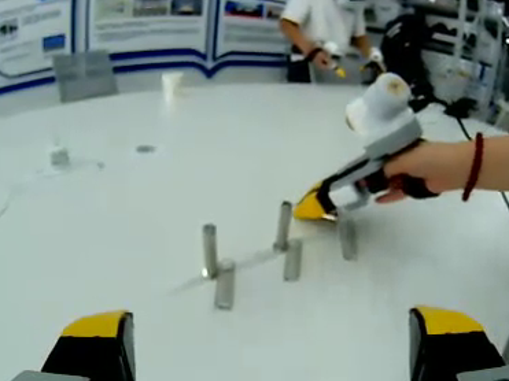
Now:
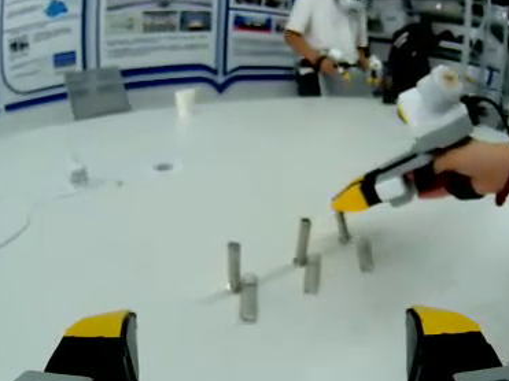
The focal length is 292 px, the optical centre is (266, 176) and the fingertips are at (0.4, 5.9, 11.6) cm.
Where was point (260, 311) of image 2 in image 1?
[237, 298]
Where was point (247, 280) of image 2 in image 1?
[224, 265]
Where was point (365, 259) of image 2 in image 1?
[349, 246]
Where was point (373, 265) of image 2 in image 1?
[357, 253]
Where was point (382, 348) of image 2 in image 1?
[367, 340]
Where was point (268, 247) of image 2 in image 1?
[246, 230]
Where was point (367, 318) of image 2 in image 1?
[351, 308]
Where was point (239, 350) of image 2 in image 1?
[219, 339]
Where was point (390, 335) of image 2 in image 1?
[378, 326]
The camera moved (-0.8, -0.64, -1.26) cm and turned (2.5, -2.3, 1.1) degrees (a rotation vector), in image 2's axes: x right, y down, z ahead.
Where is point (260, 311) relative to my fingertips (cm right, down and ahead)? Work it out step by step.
Match in image 1: (237, 298)
Lens distortion: too large to triangulate
Depth by eye ≈ 25.6 cm
Right of the camera ≈ -0.7 cm
Down from the camera ≈ 12.8 cm
From the fingertips = (right, down, depth) - fingertips = (-0.7, 12.8, 25.6) - (0.4, 5.9, 11.6) = (-1.1, 6.9, 14.0) cm
Would closing now pinch that exact spot? no
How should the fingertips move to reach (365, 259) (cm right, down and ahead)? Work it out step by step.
Match in image 1: (349, 246)
Lens distortion: small
With the camera's turn undone = (349, 246) rotated by (-2.5, 2.3, -1.1) degrees = (364, 259)
Shift in x = 364 - 365 = -1 px, too small to triangulate
Depth by eye ≈ 31.9 cm
Right of the camera ≈ 11.6 cm
Down from the camera ≈ 9.8 cm
From the fingertips = (right, down, depth) - fingertips = (11.6, 9.8, 31.9) - (0.4, 5.9, 11.6) = (11.2, 3.9, 20.3) cm
Would closing now pinch that exact spot? no
